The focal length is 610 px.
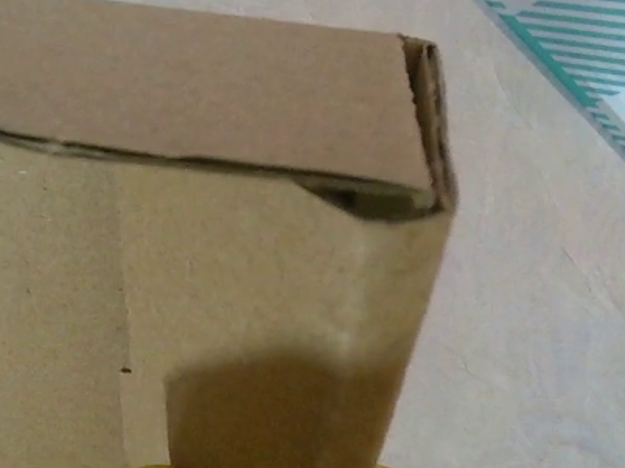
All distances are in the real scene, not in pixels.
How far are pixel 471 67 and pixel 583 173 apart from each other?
0.107m

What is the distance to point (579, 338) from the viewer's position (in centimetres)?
38.1

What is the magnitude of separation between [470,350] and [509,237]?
0.239 feet

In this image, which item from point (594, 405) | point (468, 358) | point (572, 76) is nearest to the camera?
point (468, 358)

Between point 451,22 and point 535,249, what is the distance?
0.458ft

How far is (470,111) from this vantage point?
361 millimetres

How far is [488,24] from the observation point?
1.253 ft

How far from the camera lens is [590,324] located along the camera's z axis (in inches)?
15.30

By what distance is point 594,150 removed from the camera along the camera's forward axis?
0.419m

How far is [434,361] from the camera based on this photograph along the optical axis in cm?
31.7

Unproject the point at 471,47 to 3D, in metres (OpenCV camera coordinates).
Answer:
(0.091, -0.108, 0.371)

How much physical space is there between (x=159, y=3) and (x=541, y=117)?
245mm

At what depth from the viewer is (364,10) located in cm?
33.1

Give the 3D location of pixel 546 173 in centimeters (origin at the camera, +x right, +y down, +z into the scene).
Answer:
(14.1, -3.6, 38.9)

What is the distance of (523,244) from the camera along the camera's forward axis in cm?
36.7

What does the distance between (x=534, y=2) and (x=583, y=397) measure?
24.2cm

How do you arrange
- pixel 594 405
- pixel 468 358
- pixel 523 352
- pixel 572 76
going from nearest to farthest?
pixel 468 358 < pixel 523 352 < pixel 594 405 < pixel 572 76

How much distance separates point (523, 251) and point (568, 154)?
0.080 meters

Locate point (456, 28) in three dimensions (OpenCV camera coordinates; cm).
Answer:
(8.1, -11.7, 36.6)

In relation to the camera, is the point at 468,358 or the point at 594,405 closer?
the point at 468,358

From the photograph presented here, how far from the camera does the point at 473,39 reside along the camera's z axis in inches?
14.66
